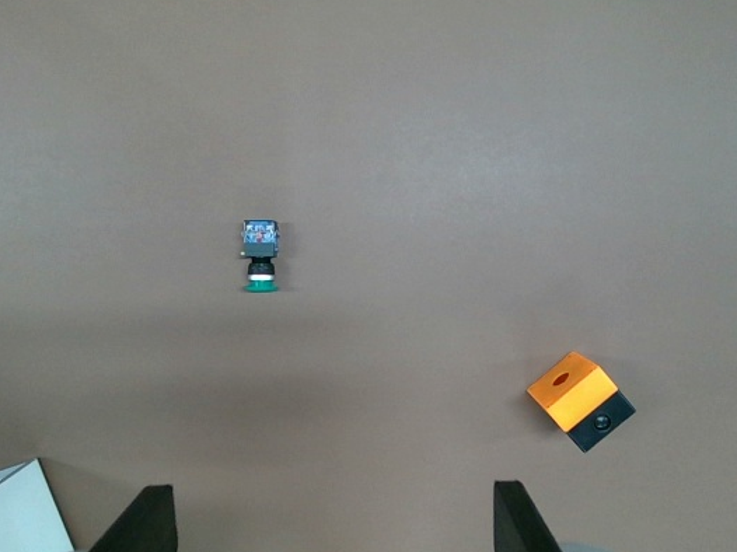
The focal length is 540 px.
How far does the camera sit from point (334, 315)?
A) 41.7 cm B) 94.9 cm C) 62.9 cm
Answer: C) 62.9 cm
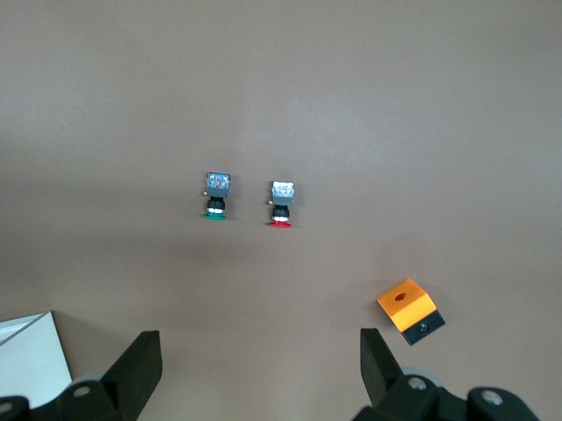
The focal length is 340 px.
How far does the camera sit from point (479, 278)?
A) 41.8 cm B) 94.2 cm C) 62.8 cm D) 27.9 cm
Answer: C) 62.8 cm
